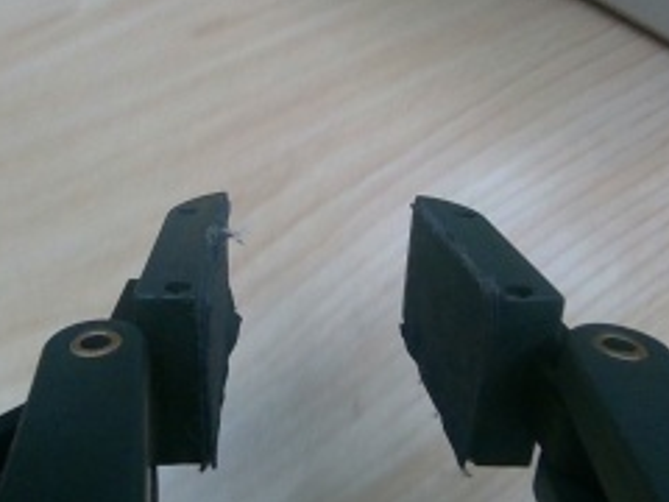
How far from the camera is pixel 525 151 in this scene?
0.196 m

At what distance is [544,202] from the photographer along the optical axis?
184 mm

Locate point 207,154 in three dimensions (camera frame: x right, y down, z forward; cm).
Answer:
(-4.3, -3.3, 20.2)

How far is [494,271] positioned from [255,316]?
97 millimetres

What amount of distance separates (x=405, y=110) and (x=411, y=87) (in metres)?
0.011

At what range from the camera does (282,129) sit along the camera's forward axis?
206 mm

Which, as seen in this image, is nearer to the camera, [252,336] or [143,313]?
[143,313]

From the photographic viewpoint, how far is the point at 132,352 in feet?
0.229

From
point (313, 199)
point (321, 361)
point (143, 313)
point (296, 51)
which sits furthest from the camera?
point (296, 51)

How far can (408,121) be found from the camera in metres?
0.206

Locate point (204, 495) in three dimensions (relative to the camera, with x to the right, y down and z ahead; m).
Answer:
(-0.031, 0.057, 0.140)

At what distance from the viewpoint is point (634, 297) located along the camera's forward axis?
165 mm

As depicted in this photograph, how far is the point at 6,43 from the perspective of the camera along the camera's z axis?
0.244 metres

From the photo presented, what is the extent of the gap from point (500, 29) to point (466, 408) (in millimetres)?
185

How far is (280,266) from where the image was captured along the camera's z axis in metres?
0.176

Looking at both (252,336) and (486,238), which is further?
(252,336)

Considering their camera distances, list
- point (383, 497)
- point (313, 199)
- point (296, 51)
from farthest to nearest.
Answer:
point (296, 51), point (313, 199), point (383, 497)

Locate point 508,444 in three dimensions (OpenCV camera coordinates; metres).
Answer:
(0.023, 0.026, 0.084)

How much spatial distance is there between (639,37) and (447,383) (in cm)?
18.7

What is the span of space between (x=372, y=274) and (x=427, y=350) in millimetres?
73

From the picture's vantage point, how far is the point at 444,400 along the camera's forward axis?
9.4cm

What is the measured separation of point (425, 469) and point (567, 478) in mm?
71
